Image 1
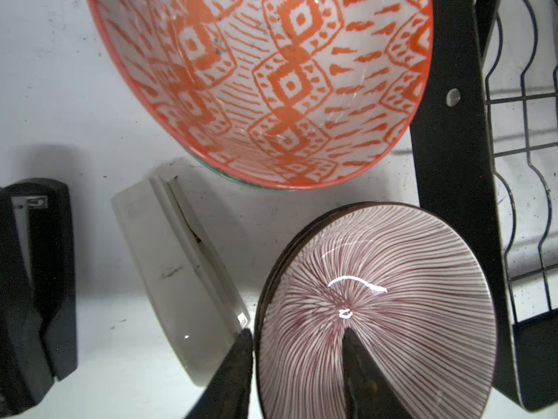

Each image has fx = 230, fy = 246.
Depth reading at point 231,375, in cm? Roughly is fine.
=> 7 cm
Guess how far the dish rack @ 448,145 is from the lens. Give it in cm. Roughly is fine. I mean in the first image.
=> 13 cm
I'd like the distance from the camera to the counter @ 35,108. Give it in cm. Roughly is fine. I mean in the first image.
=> 14 cm
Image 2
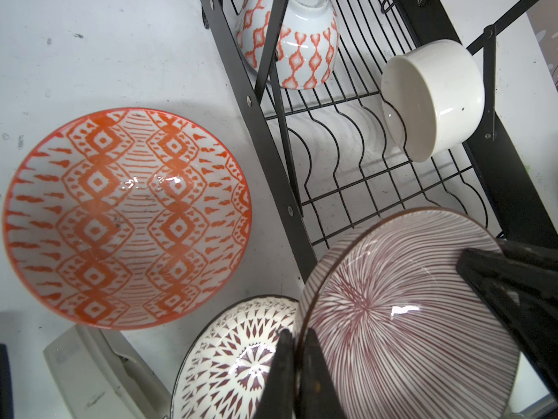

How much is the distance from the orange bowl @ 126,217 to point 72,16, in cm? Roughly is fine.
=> 21 cm
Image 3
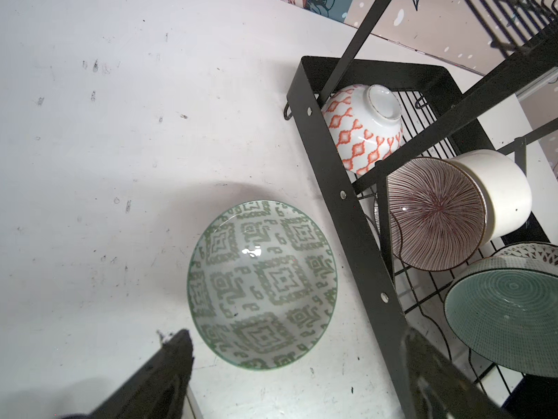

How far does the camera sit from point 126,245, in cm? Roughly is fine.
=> 22 cm
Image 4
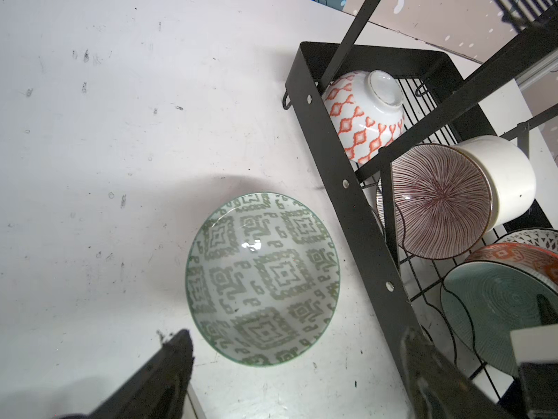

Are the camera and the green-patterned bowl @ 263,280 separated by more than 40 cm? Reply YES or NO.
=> NO
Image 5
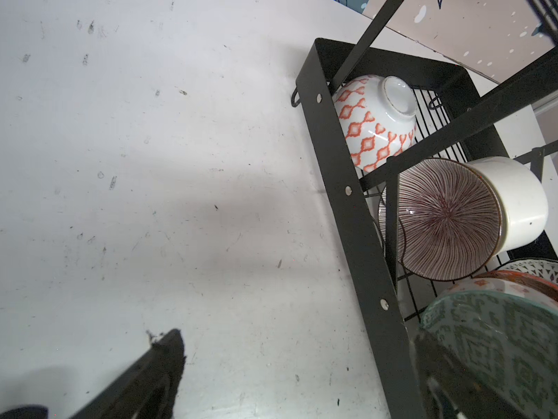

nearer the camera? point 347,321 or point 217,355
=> point 217,355
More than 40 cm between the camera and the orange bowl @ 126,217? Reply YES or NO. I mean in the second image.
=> NO
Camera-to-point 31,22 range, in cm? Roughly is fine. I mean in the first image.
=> 14 cm
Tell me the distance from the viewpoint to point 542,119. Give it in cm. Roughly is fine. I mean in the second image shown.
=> 39 cm
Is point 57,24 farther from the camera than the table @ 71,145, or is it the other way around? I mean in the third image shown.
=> point 57,24
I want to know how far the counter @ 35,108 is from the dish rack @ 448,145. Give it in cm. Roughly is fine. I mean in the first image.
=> 23 cm
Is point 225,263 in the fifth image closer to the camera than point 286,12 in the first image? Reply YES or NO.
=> NO
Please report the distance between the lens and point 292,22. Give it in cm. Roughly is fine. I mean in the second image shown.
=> 21 cm
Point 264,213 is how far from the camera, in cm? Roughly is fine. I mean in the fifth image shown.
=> 24 cm
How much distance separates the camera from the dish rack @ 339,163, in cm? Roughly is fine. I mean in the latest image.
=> 21 cm
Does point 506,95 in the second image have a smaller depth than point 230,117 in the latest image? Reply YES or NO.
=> NO
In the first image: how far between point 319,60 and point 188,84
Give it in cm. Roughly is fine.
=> 7 cm
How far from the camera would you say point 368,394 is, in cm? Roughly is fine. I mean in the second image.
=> 12 cm
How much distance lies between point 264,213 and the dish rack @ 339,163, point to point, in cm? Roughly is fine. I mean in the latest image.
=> 9 cm
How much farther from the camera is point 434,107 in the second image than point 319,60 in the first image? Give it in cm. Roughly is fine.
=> 7 cm
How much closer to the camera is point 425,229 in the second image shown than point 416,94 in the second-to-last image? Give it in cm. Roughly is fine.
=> 28 cm
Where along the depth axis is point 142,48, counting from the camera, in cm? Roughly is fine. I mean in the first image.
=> 8 cm
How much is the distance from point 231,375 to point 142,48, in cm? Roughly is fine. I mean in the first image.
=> 10 cm
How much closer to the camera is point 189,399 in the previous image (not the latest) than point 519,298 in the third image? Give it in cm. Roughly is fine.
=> 3 cm
